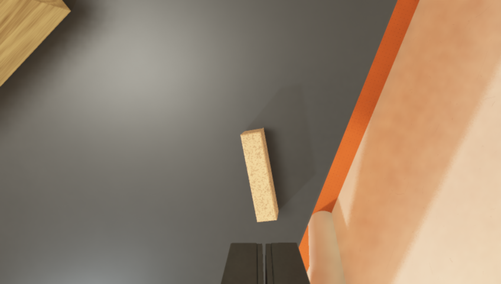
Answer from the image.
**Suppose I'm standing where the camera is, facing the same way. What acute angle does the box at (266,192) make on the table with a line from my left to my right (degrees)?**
79°

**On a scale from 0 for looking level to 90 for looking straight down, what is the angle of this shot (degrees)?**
76°

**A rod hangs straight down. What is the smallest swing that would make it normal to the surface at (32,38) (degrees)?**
90°

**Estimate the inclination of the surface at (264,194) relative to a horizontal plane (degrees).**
0°

